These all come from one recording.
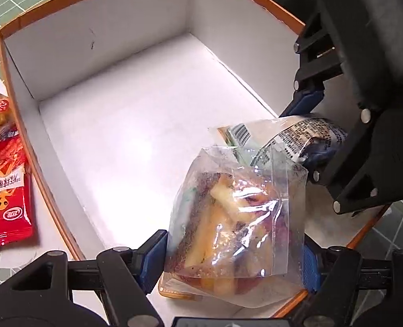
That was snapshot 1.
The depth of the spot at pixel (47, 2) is 20.7 centimeters.
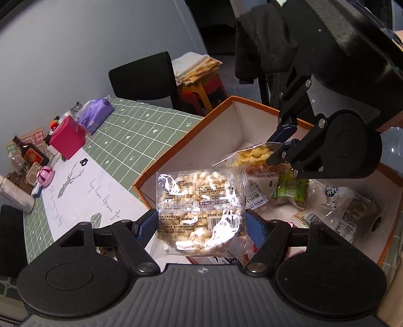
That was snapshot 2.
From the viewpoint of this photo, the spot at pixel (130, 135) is 52.8 centimeters away.
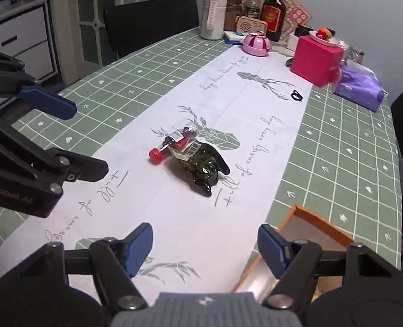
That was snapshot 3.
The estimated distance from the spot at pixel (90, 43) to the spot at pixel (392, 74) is 191.3 centimeters.
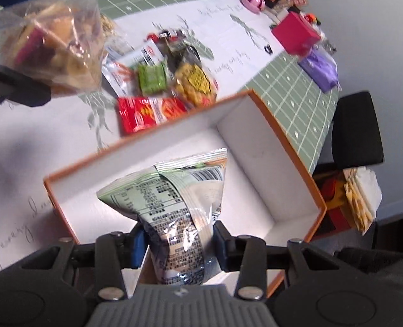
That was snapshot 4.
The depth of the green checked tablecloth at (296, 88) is 63.3 centimeters.
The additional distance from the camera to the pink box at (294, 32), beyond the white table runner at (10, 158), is 44.3 centimeters.
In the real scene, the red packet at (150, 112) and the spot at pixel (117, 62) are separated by 9.8 centimeters, point to point.
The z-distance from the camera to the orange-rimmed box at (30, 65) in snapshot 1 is 24.3 centimeters.
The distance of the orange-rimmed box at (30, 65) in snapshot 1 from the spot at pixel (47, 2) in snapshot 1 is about 6.5 centimeters.
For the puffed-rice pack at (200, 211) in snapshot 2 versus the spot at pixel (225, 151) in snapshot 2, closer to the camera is the puffed-rice pack at (200, 211) in snapshot 2.
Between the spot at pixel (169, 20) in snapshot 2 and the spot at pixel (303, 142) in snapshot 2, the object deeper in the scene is the spot at pixel (169, 20) in snapshot 2.
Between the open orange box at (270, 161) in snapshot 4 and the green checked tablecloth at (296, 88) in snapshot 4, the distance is 40.6 centimeters.
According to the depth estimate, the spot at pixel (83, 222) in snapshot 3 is 31.3 centimeters from the camera.
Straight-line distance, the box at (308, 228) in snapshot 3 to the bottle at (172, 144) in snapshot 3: 24.2 centimeters.
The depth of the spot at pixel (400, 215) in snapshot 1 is 24.9 centimeters.
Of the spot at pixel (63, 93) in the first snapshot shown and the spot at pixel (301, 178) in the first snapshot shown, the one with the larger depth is the spot at pixel (63, 93) in the first snapshot shown.
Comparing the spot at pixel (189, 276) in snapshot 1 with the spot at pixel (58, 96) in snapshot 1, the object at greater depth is the spot at pixel (58, 96) in snapshot 1.
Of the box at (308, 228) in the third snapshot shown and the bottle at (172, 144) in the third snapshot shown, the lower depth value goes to the box.
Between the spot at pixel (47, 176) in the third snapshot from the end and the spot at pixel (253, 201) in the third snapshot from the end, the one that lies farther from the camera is the spot at pixel (47, 176) in the third snapshot from the end.
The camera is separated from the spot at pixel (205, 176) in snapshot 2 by 16.0 centimeters.
